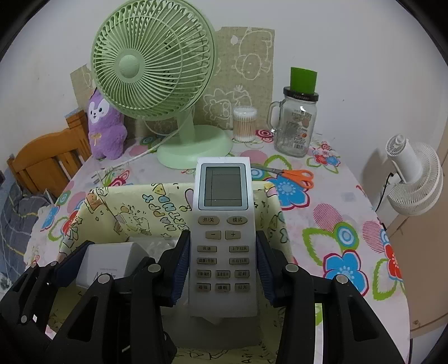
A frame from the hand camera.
The physical width of the white air-conditioner remote at (223, 264) comes out to 42 mm.
The white air-conditioner remote at (223, 264) sits 100 mm from the camera.
